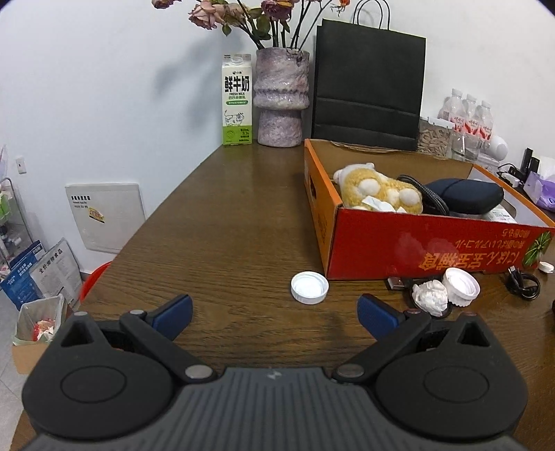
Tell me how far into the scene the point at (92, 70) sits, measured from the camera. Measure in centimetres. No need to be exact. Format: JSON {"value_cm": 59}
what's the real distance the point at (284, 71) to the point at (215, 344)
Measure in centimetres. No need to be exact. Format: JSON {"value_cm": 54}
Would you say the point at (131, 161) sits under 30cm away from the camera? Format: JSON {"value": false}
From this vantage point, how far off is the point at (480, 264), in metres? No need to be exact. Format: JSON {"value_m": 0.21}
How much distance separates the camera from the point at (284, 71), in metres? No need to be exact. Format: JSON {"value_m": 0.49}
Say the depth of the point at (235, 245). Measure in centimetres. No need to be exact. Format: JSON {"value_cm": 27}
